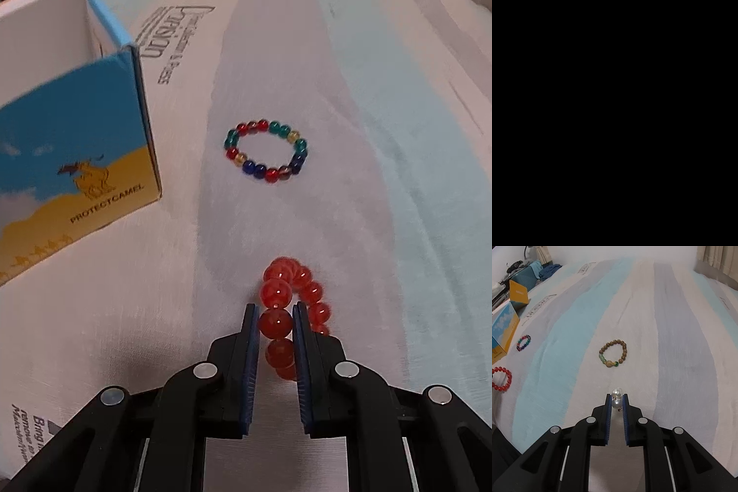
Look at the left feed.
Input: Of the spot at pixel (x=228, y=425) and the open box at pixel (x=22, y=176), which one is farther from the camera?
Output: That's the open box at pixel (x=22, y=176).
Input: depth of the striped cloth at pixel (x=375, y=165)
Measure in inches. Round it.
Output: About 9 inches from the camera.
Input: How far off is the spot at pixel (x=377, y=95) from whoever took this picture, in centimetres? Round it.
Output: Roughly 29 centimetres from the viewpoint.
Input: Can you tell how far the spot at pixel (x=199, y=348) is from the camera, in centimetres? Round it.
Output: Depth: 17 centimetres.
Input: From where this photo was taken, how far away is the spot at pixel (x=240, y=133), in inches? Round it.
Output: 9 inches or so.
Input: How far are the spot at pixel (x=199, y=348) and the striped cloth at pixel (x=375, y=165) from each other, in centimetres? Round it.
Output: Around 20 centimetres.
